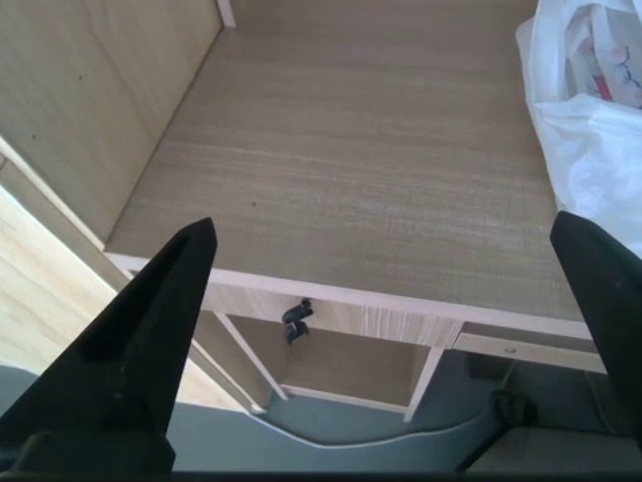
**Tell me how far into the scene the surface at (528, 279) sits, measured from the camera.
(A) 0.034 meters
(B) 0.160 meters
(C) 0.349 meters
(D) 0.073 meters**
(C)

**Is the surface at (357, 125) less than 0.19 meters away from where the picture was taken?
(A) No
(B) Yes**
(A)

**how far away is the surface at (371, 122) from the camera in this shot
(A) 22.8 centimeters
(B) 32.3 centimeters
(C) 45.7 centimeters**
(C)

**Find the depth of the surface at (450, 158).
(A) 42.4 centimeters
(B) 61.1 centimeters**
(A)

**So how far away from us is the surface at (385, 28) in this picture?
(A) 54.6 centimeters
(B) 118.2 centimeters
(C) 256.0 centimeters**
(A)

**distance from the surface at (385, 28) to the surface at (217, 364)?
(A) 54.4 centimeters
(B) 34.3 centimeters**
(A)

